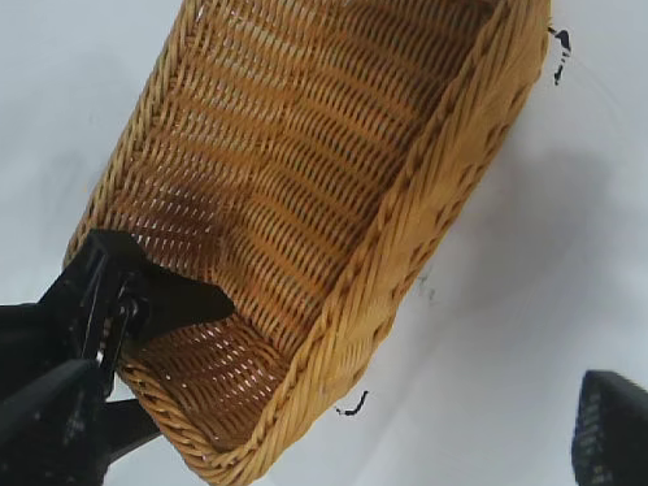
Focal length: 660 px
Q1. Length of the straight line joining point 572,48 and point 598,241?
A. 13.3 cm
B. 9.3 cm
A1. B. 9.3 cm

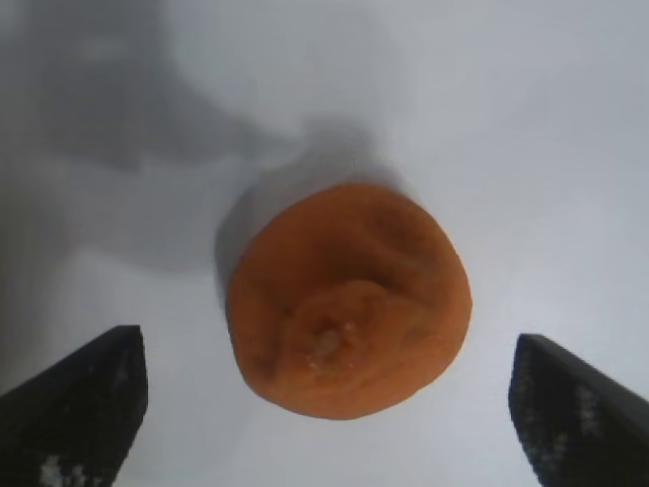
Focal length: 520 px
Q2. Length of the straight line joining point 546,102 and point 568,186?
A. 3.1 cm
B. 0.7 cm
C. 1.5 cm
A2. A. 3.1 cm

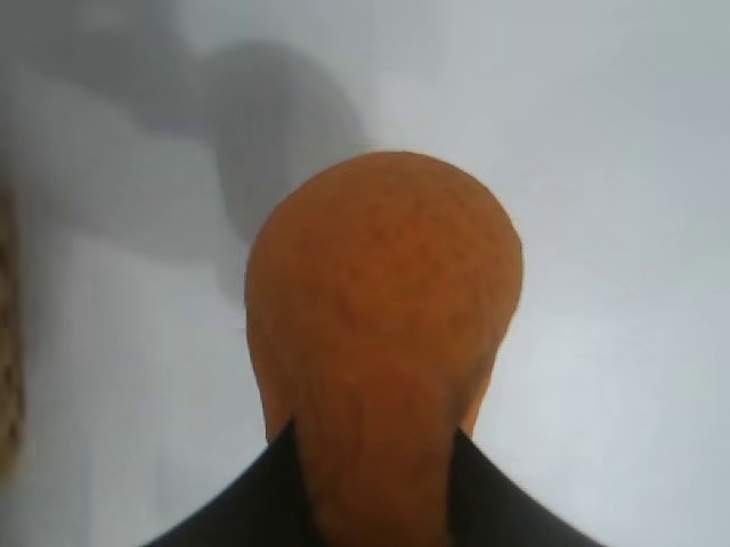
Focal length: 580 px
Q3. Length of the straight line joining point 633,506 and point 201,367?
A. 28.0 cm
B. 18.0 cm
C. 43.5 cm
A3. B. 18.0 cm

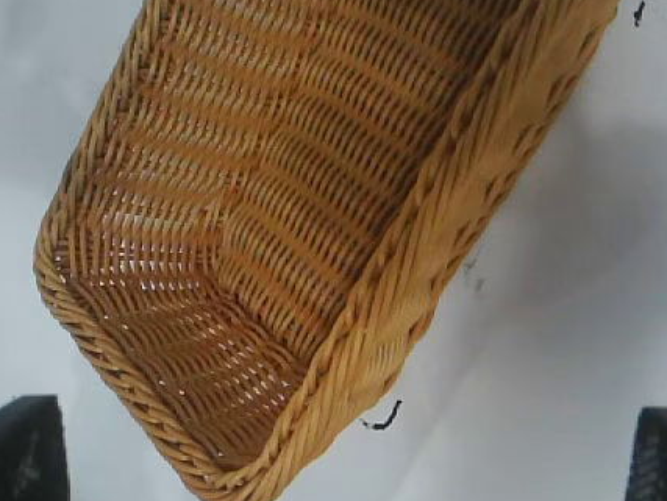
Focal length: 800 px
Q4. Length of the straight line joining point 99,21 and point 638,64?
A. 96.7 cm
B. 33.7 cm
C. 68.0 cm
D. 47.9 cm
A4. B. 33.7 cm

